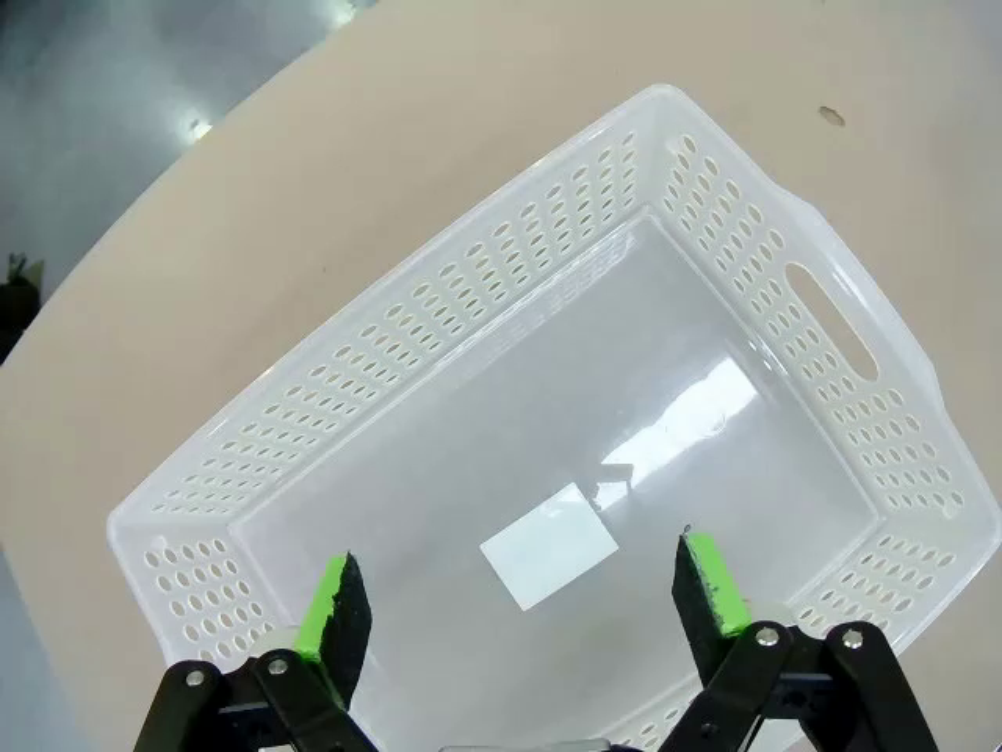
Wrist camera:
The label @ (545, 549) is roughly 3.5 centimeters across.
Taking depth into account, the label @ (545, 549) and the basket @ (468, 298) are 11.1 centimeters apart.
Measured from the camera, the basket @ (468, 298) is 22.7 centimeters away.
